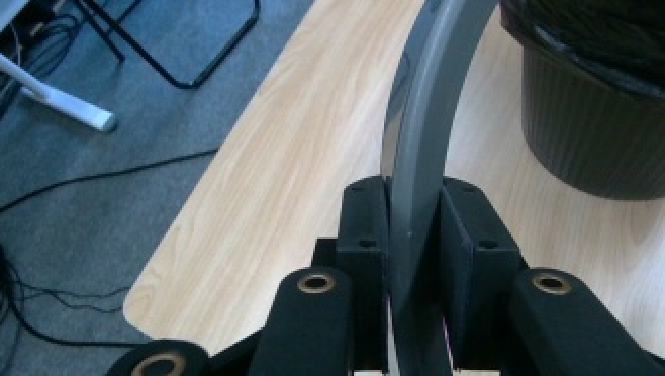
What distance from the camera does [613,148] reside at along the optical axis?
1.070 feet

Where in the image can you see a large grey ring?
(427, 150)

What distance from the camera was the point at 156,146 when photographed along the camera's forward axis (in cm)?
148.0

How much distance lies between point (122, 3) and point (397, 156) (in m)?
2.11

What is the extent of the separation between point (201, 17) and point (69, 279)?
1.01 m

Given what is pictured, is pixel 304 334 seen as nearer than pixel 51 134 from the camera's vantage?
Yes

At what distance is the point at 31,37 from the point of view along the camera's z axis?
191.2 cm

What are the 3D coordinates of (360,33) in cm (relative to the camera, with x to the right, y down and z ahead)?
(3.9, -20.6, 59.0)

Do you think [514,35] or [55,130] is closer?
[514,35]

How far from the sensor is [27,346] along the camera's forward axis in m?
1.30

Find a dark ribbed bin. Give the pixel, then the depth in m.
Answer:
(631, 124), 0.291 m

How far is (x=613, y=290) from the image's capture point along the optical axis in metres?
0.37

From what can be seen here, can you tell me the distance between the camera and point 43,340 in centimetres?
128.7

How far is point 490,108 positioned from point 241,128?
0.31m

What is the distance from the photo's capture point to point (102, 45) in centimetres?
180.3

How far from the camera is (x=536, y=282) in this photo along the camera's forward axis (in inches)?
2.79

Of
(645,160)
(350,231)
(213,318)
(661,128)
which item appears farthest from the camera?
(213,318)

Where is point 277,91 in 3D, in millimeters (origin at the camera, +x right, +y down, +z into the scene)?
(-70, -126, 589)

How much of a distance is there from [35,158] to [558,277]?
6.242 ft
